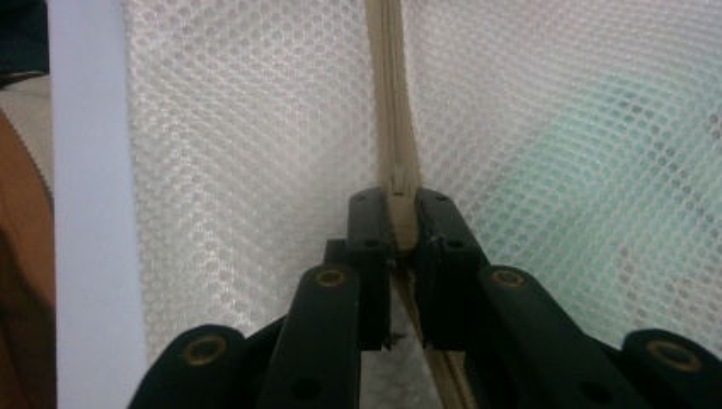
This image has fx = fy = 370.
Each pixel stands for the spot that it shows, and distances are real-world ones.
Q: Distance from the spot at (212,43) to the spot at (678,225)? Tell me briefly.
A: Roughly 0.167 m.
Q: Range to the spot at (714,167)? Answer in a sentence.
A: The depth is 0.124 m.
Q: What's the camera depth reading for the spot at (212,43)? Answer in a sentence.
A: I'd say 0.120 m.
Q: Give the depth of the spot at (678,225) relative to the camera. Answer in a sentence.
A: It's 0.124 m away.
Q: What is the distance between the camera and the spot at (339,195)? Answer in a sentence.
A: The spot at (339,195) sits about 0.109 m away.
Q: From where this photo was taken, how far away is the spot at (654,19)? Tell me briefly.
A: 0.136 m.
